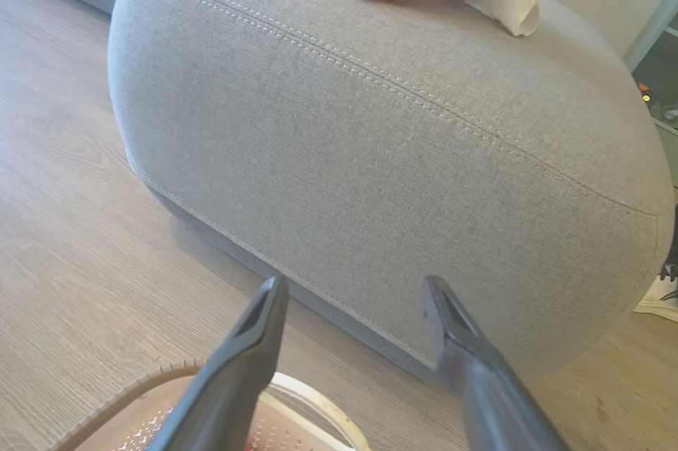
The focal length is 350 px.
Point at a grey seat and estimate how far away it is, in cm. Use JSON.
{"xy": [397, 157], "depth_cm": 26.7}
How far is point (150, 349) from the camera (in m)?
0.413
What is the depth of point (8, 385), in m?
0.343
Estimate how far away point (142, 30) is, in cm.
31.3
